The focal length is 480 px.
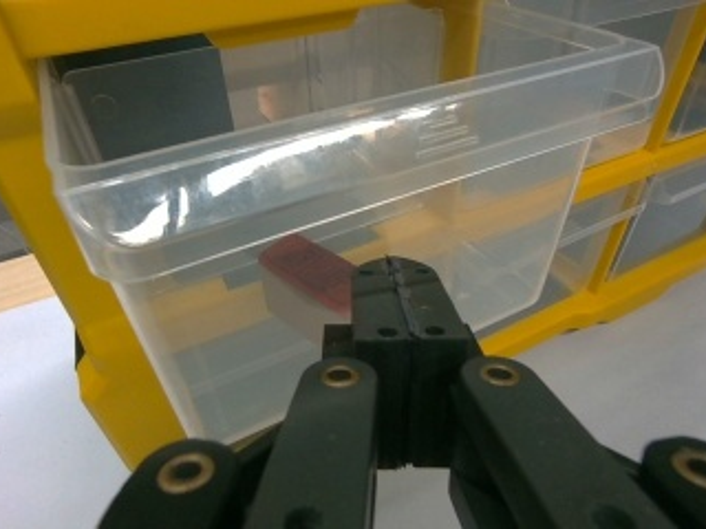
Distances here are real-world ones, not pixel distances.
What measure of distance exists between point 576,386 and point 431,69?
203 mm

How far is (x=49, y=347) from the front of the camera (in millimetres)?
300

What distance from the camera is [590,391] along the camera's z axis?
0.271 meters

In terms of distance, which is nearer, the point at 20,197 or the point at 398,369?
the point at 398,369

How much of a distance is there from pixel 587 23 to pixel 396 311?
12.9 centimetres

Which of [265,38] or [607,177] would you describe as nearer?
[265,38]

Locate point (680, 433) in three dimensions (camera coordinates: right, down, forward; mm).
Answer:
(172, 89, 250)

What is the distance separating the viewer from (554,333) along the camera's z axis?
11.35 inches

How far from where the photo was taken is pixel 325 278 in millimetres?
120

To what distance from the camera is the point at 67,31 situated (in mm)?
96

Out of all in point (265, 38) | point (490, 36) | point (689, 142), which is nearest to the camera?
point (265, 38)

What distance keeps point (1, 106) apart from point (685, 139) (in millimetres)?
285

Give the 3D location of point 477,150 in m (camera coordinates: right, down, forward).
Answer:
(0.024, -0.022, 0.093)

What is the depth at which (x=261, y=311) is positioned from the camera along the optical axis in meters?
0.110

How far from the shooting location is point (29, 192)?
10.8 centimetres

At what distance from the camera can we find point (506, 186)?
0.140m

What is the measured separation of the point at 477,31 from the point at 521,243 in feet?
0.229

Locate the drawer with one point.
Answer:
[347, 221]
